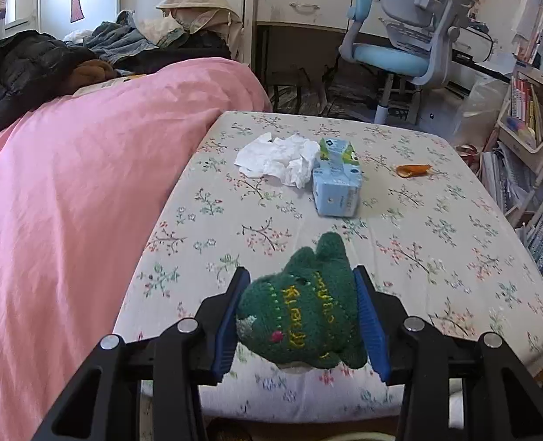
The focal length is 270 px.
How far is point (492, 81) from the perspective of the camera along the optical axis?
2.166 feet

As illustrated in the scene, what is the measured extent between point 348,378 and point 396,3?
3.220 ft

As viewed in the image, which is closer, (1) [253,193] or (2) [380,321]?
(2) [380,321]

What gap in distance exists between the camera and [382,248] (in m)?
0.280

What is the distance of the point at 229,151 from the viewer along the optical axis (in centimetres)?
41.0

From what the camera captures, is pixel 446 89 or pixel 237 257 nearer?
pixel 237 257

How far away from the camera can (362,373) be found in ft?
0.587

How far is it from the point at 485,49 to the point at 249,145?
1432mm

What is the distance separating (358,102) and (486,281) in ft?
4.623

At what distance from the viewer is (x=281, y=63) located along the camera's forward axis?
1.548 meters

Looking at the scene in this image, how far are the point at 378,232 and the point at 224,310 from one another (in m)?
0.252

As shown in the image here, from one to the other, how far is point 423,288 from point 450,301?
34 mm

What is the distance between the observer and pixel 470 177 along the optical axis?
39.3cm

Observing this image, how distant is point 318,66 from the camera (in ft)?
4.969

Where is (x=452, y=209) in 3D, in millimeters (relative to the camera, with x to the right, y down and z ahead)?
(261, -13, 329)

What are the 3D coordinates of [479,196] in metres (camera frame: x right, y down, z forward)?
(0.345, -0.036, 0.353)

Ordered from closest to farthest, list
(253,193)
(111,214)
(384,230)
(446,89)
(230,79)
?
(111,214)
(384,230)
(253,193)
(230,79)
(446,89)

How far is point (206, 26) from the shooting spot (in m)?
0.845

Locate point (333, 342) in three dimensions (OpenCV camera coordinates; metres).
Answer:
(0.022, 0.045, 0.091)

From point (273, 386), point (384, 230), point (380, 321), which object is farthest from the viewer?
point (384, 230)

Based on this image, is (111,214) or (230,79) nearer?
(111,214)

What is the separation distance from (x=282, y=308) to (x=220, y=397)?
13.6cm

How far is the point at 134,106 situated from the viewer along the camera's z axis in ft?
1.341
